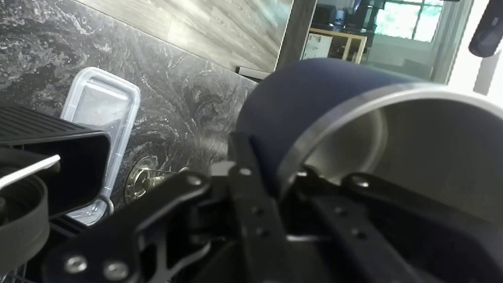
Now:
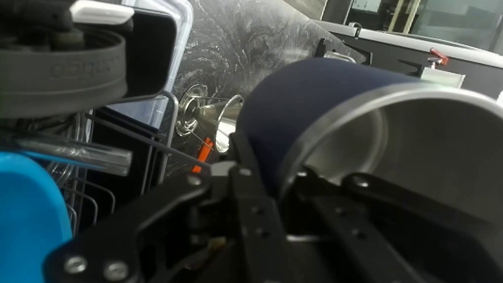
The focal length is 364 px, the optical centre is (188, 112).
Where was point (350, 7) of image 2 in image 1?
[301, 59]
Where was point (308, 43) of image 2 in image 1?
hidden
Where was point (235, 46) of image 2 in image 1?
[185, 116]
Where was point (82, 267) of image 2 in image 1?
on the gripper
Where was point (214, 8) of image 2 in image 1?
[162, 86]
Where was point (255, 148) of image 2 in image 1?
on the gripper
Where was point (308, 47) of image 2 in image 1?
hidden
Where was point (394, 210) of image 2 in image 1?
on the gripper
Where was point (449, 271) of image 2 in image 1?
on the gripper
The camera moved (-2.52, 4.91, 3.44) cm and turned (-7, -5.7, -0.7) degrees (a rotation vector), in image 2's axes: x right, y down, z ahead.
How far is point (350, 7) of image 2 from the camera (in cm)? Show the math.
In image 1: (301, 59)
Lens distortion: small
With the camera's turn undone = (301, 59) rotated by (7, 5.7, 0.7) degrees = (347, 11)
Disparity in y = 11 - 7 = 4 px, too small to triangulate
Estimated depth ≈ 471.4 cm
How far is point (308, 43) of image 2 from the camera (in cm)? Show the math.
In image 1: hidden, so can't triangulate
Estimated depth ≈ 123.3 cm
